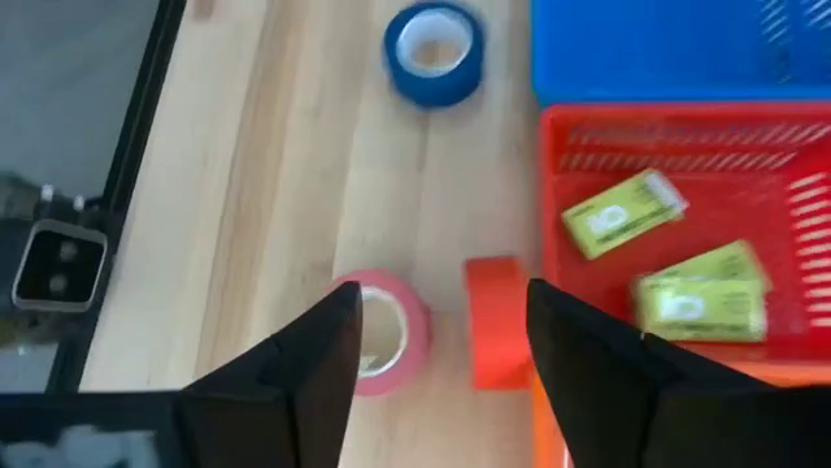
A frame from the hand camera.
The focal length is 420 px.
<question>Give the two-axis move, ignoring depth, that centers the gripper on the red basket seen at <740, 154>. Measure in mm.</question>
<answer>right: 157, then up: 19</answer>
<question>By how much, and which way, is the pink tape roll seen at <384, 287> off to the side of the gripper? Measure in mm.</question>
<answer>left: 25</answer>
<question>How far ahead, along the approach direction, is the pink tape roll seen at <384, 287> from the gripper fingers? Measure in mm. Just the number.</question>
<answer>101</answer>
<question>How far forward until the jaws are level with the red basket seen at <740, 154>? Measure in mm. Just the number.</question>
<answer>120</answer>
